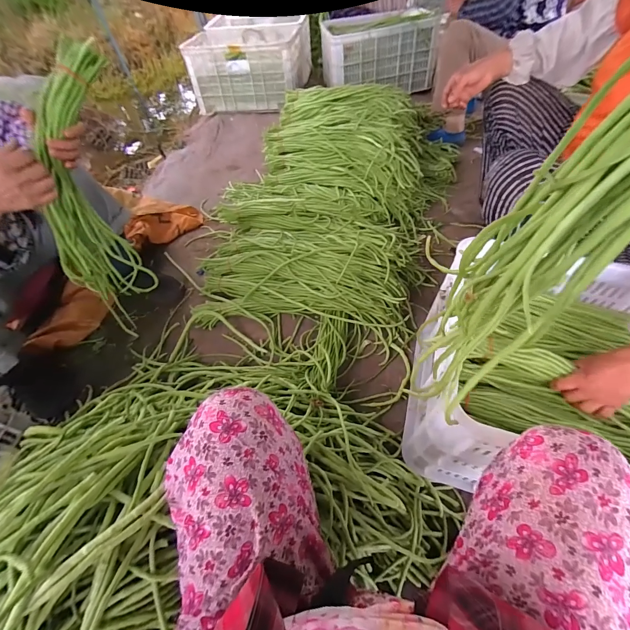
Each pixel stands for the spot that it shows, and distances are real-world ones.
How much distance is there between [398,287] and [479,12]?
4.231 feet

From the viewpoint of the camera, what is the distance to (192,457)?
0.351 m

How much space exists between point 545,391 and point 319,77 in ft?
8.091

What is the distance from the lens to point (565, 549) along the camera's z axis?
0.281 meters

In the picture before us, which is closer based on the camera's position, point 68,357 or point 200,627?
point 200,627

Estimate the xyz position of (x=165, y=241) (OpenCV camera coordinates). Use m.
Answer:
(-0.547, -0.269, 1.151)

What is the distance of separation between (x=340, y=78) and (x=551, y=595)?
2.107 meters

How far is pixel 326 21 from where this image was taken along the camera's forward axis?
1792 millimetres

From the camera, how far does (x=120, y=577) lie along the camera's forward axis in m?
0.389

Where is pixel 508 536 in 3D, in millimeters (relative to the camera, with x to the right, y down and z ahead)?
(194, 222, 316)

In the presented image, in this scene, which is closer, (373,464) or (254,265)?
(373,464)

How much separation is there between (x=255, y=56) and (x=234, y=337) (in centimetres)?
159.8

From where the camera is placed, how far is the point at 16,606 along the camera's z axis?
0.335m

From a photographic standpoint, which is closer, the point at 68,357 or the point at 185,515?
the point at 185,515

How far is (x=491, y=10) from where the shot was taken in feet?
4.079

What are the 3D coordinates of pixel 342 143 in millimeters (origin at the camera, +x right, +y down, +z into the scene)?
(103, -641, 1175)

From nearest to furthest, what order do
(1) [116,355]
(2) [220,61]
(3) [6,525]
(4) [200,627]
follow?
(4) [200,627], (3) [6,525], (1) [116,355], (2) [220,61]

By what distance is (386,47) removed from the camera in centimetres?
163.9

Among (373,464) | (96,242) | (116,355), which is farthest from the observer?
(116,355)

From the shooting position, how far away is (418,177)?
3.984 feet

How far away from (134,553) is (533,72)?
1.259 m

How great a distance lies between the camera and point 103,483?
1.391ft

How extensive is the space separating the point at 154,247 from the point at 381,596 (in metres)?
1.155
